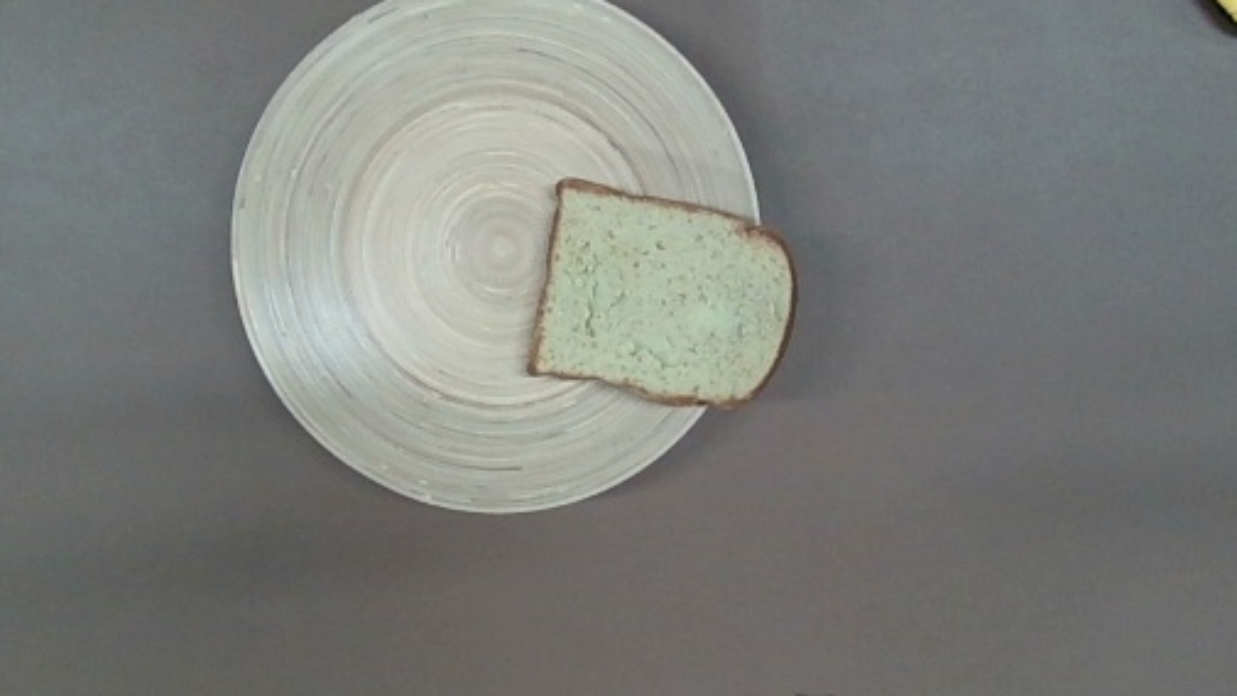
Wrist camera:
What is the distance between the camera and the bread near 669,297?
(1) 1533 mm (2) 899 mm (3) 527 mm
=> (3) 527 mm
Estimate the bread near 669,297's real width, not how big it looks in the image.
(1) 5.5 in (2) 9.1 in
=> (1) 5.5 in
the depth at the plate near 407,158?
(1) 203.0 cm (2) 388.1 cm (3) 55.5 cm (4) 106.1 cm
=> (3) 55.5 cm
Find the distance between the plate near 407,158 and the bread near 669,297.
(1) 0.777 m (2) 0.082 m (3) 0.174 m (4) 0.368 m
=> (3) 0.174 m
